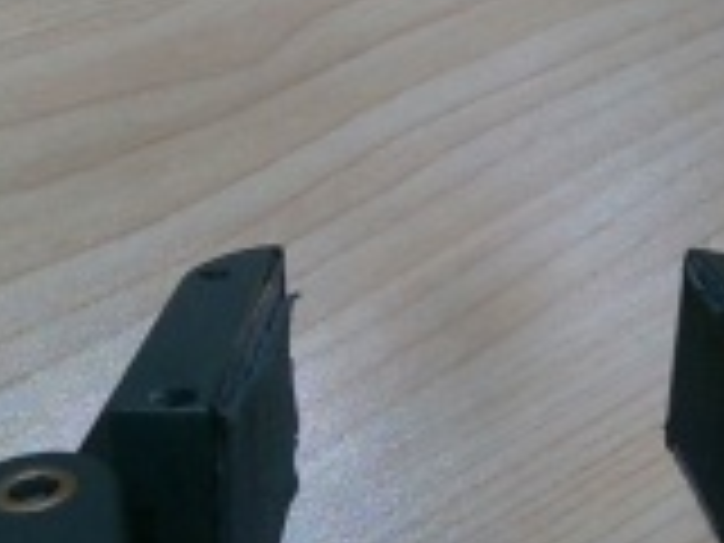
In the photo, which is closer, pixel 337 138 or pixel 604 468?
pixel 604 468

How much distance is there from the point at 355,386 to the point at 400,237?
29mm

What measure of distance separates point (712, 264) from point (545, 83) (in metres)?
0.094

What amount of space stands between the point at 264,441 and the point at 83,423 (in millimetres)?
52

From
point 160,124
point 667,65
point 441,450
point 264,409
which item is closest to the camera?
point 264,409

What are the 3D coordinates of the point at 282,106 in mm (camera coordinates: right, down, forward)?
(-13, -28, 174)

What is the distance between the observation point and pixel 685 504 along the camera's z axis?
14.7cm

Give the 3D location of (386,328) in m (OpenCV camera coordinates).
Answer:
(0.004, 0.009, 0.154)

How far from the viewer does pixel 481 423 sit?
0.148m

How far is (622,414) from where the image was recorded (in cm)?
15.3

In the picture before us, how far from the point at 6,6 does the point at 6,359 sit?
0.222 feet

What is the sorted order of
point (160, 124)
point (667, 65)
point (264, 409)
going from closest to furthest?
1. point (264, 409)
2. point (160, 124)
3. point (667, 65)

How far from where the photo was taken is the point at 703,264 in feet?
0.340

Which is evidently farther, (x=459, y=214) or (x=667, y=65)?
(x=667, y=65)

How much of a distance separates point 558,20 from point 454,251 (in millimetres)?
65

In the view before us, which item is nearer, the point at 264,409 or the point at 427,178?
the point at 264,409

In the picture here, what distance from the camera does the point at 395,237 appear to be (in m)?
0.164

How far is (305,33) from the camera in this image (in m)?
0.185

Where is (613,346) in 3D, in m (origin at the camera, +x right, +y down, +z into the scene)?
(0.042, 0.013, 0.160)

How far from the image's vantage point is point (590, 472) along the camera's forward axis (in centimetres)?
14.7

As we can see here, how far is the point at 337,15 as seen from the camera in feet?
0.619

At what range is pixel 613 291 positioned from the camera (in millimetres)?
166
